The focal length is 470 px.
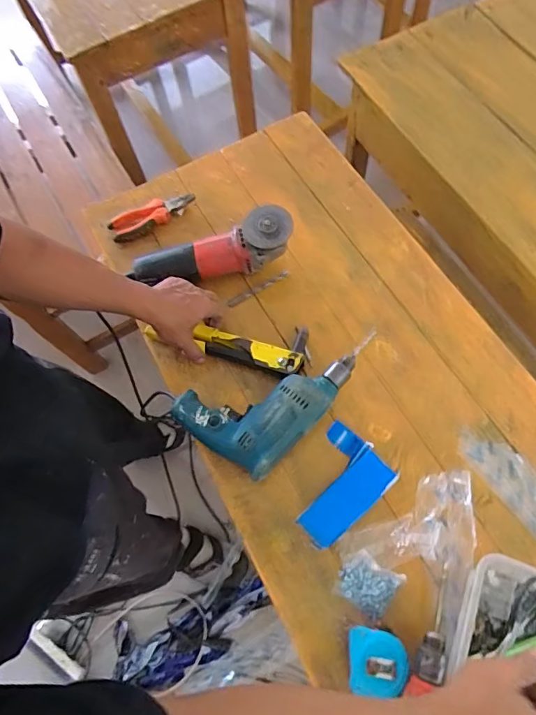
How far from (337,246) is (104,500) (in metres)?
0.54

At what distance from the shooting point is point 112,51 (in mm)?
1072

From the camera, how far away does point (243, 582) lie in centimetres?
121.3

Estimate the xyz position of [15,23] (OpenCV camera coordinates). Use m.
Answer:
(-0.800, -1.056, 1.484)

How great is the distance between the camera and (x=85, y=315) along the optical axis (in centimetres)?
152.5

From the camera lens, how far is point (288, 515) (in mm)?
628

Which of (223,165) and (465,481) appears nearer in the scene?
(465,481)

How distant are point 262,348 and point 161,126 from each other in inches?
55.54

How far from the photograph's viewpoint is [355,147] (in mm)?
1077

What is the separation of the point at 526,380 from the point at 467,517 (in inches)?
8.88

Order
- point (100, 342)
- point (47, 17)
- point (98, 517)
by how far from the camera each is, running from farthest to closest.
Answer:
1. point (100, 342)
2. point (47, 17)
3. point (98, 517)

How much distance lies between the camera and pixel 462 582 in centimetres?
56.3

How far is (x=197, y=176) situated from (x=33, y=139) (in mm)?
766

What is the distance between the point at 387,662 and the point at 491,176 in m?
0.73

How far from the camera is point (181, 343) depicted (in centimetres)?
65.7

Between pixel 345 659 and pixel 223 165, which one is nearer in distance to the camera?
pixel 345 659

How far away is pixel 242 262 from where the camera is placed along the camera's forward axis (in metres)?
0.73

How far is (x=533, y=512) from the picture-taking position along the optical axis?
59.8 cm

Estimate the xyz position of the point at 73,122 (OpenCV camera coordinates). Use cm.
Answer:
(-56.6, -68.4, 136.7)

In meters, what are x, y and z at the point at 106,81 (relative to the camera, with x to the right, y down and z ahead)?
(-0.392, -0.670, 1.139)

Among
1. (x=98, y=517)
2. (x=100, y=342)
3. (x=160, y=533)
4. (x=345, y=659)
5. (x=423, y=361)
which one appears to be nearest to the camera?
(x=345, y=659)

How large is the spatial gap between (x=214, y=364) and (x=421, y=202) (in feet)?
1.88

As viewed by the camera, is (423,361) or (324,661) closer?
(324,661)
